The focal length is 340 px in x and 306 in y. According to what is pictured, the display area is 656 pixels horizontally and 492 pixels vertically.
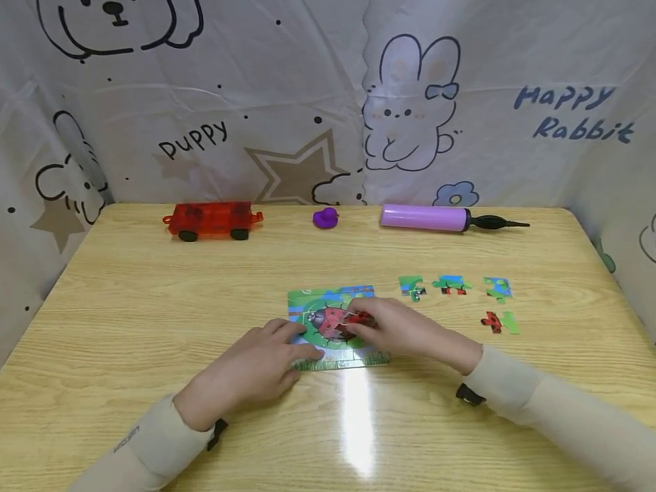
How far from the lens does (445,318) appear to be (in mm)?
553

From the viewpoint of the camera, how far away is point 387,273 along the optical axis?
61.2 centimetres

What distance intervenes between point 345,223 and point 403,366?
0.325 m

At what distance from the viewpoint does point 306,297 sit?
22.67 inches

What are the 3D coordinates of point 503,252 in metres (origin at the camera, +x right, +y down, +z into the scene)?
(0.332, 0.013, 0.644)

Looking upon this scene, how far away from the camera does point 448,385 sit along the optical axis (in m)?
0.481

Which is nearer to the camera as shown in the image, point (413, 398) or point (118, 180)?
point (413, 398)

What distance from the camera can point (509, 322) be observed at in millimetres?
551

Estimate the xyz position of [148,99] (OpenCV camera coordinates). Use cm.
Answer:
(-29.7, -26.9, 55.0)

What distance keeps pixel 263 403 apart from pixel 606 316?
0.559 metres

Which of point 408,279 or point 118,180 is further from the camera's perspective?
point 118,180

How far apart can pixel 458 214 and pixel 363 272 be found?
0.724 feet

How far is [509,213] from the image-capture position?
0.690 metres

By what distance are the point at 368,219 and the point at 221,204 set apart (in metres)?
0.299

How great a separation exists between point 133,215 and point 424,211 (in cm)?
59.9

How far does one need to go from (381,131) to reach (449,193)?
0.219 m

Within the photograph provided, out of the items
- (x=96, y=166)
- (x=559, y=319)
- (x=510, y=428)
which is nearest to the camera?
(x=510, y=428)

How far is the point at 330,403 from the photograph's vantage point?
0.472 m

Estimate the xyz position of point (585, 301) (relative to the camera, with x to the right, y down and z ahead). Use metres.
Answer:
(0.431, 0.104, 0.573)

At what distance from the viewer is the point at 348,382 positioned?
48.9 centimetres

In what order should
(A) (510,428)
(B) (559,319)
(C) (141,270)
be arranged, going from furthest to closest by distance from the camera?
(C) (141,270) > (B) (559,319) > (A) (510,428)

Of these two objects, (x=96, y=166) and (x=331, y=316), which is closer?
(x=331, y=316)

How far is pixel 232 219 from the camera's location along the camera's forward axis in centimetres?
65.3
